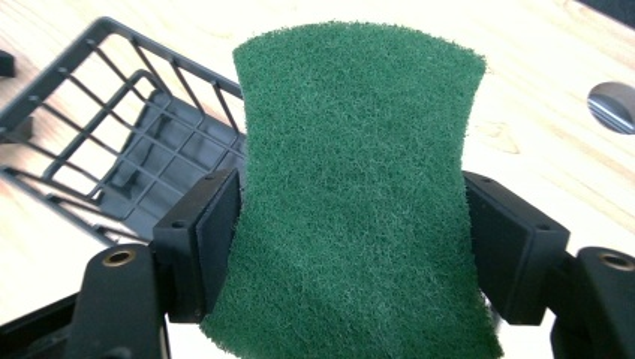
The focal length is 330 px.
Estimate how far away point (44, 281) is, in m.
0.223
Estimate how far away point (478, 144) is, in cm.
25.3
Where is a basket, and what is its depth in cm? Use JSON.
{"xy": [162, 123], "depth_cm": 21.9}
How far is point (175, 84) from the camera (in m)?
0.278
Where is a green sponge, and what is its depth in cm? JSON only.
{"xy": [351, 286], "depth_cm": 7.7}
